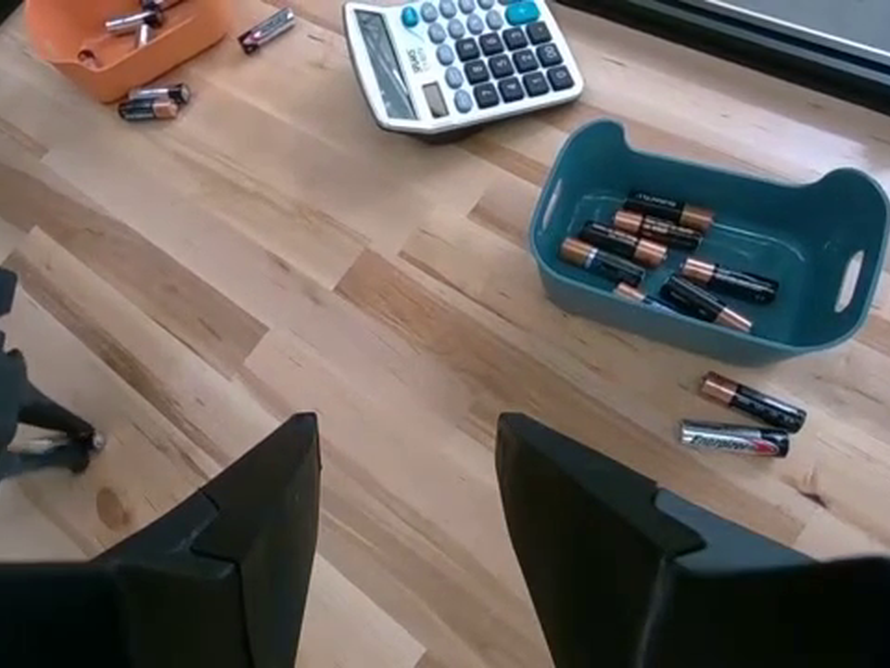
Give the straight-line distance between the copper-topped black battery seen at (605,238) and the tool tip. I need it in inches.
The fingertips are 11.6 inches from the copper-topped black battery seen at (605,238).
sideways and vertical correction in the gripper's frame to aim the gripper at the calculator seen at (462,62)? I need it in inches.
Aligning the claw with the calculator seen at (462,62) in the tool frame takes 2.4 inches right and 3.4 inches up.
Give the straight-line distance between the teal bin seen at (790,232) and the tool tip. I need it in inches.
The fingertips are 13.2 inches from the teal bin seen at (790,232).
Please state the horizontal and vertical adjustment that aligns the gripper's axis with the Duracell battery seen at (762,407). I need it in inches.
Aligning the claw with the Duracell battery seen at (762,407) in the tool frame takes 7.8 inches right and 3.4 inches down.
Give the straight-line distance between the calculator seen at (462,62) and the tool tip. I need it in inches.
The fingertips are 14.8 inches from the calculator seen at (462,62).
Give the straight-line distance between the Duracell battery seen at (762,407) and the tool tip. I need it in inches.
The fingertips are 11.1 inches from the Duracell battery seen at (762,407).
